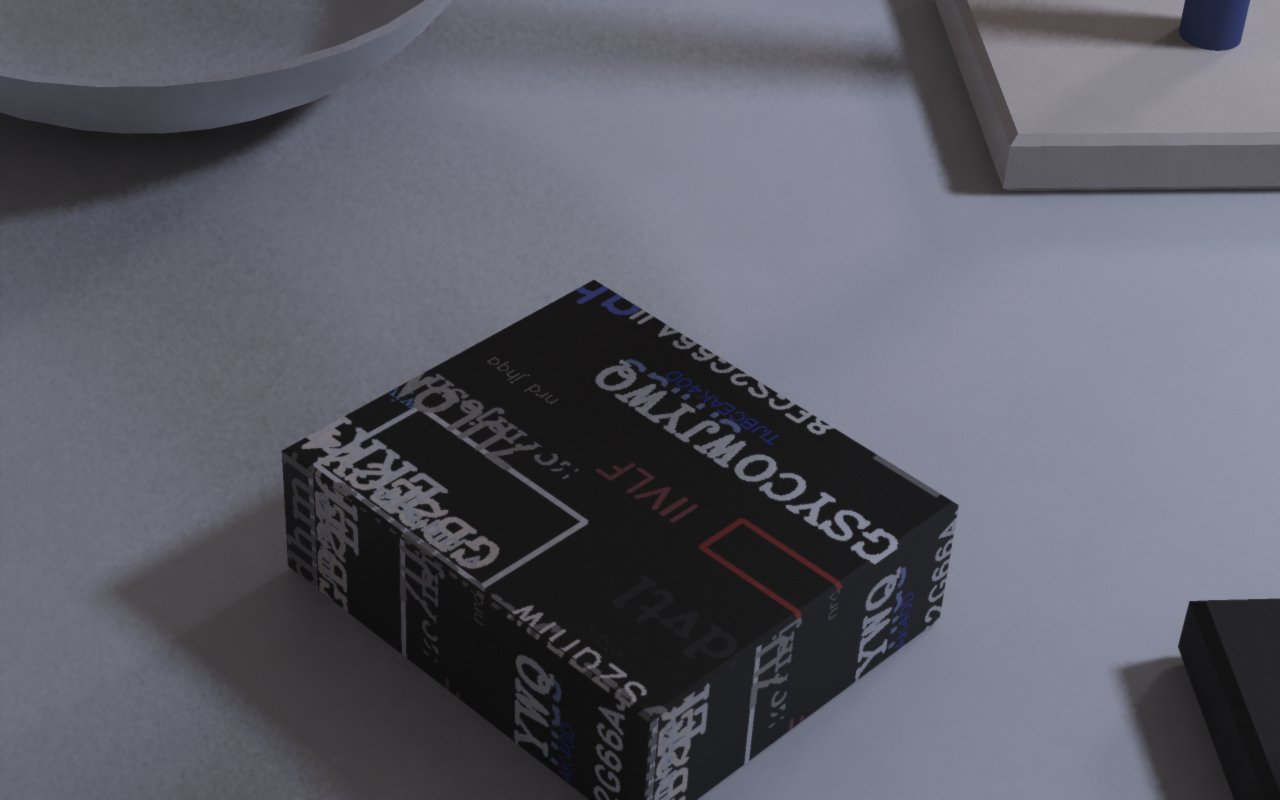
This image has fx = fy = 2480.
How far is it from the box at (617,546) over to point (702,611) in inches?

0.8

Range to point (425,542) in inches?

16.2

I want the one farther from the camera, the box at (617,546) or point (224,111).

point (224,111)

